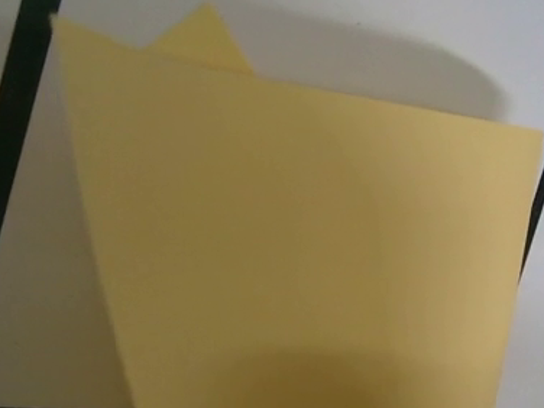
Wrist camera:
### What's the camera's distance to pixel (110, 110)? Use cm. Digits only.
7.6

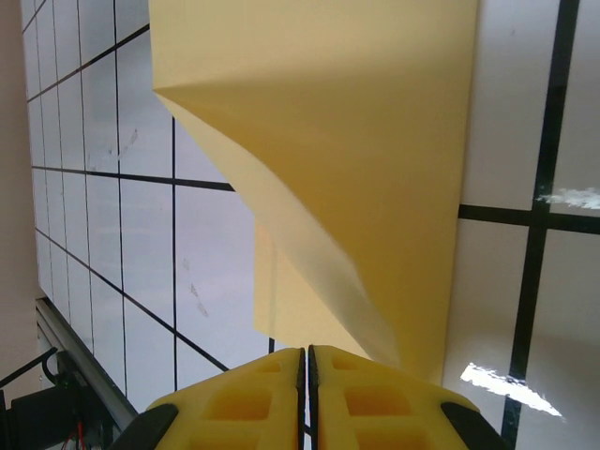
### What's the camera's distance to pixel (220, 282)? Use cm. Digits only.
20.0

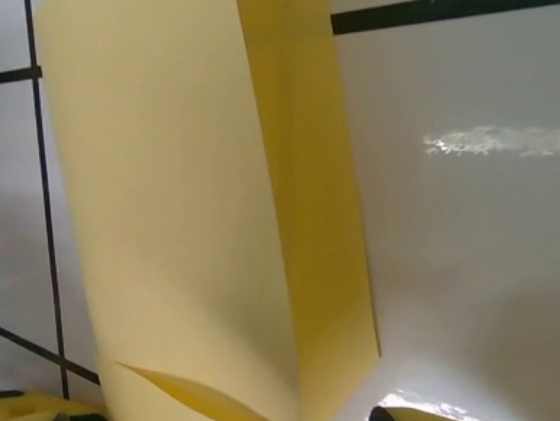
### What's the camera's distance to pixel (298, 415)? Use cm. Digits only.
12.4

